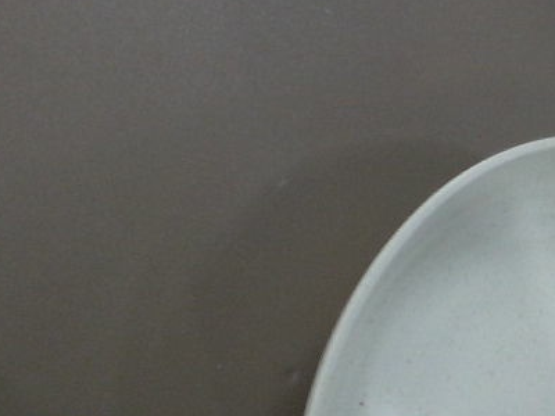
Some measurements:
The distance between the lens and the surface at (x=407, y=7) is twenty-two centimetres.
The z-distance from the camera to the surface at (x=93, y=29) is eighteen centimetres.
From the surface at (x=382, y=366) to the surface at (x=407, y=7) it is twelve centimetres.
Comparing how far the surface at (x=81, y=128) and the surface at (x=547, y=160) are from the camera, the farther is the surface at (x=547, y=160).
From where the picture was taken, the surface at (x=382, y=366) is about eighteen centimetres away.
